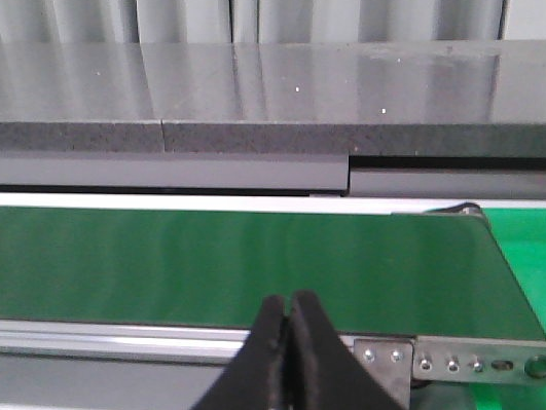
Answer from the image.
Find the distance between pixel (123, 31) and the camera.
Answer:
Approx. 121 centimetres
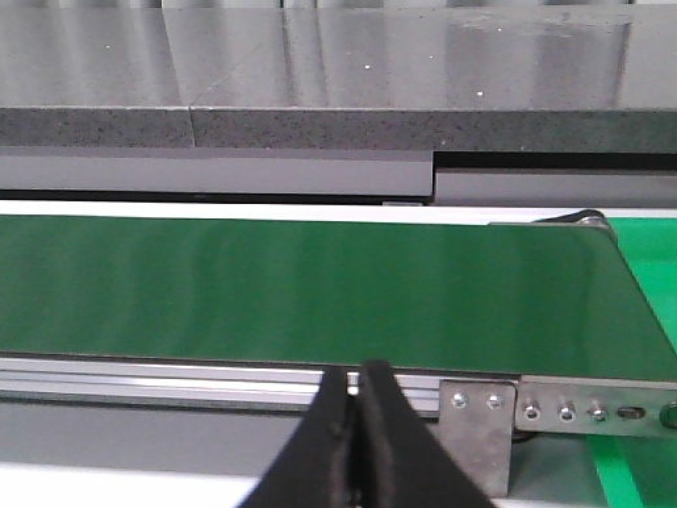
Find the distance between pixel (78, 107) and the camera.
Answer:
Approx. 59 centimetres
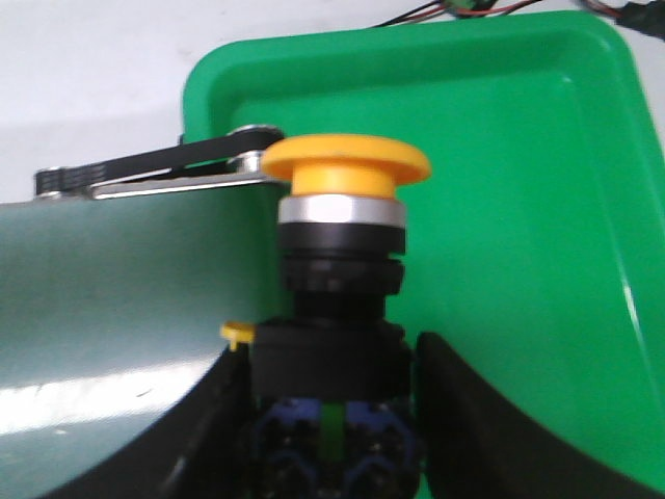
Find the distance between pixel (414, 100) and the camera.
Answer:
Approx. 32 centimetres
